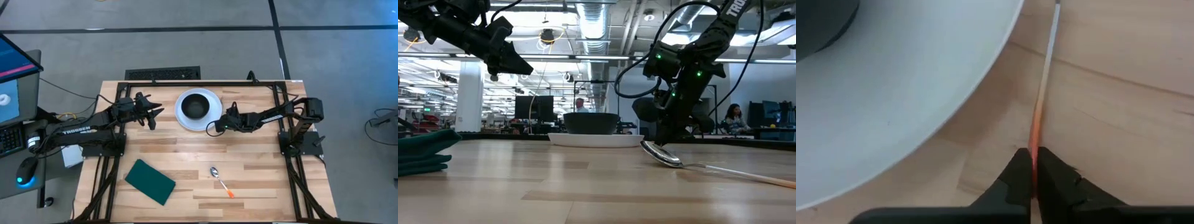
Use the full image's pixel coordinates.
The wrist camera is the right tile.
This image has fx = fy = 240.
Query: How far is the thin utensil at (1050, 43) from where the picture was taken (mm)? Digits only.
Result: 123
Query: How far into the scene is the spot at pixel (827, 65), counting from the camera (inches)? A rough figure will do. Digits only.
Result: 5
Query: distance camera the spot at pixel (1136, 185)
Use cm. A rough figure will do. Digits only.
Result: 10
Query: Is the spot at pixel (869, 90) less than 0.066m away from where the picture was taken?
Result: nope
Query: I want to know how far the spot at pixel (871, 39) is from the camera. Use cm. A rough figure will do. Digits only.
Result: 13
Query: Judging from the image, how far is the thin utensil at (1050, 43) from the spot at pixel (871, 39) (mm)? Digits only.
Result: 97
